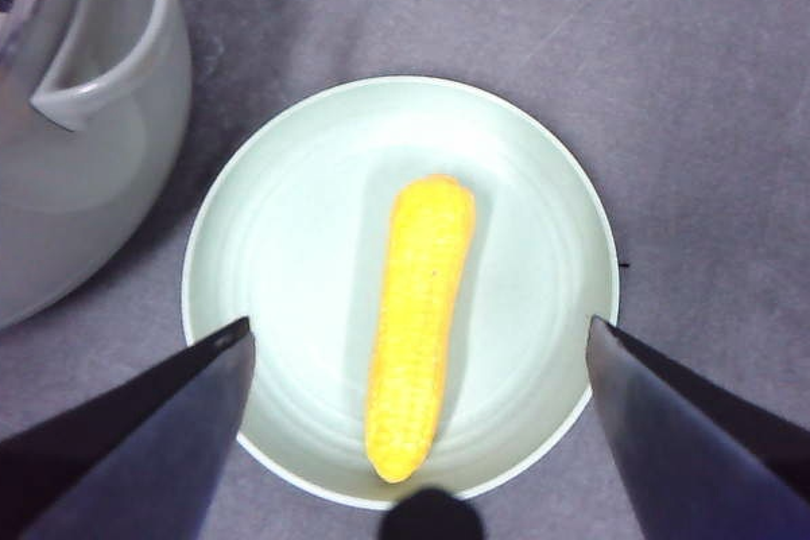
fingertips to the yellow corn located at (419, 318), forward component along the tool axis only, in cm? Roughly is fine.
Still 11cm.
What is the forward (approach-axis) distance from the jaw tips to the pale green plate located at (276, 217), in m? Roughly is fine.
Looks like 0.17m.
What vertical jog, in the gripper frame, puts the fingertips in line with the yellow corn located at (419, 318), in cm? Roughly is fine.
The gripper should go 6cm down.
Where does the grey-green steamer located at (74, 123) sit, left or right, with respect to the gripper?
From what I can see, left.
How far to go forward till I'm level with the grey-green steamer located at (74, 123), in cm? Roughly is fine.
Close to 10cm.
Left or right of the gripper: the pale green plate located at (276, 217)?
That's left.
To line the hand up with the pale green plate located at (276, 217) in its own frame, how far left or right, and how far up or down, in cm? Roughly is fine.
Move 7cm to the left and 4cm down.
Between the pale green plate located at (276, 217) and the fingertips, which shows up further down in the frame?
In the frame, the fingertips appear further down.
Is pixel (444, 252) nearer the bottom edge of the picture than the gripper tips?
No.
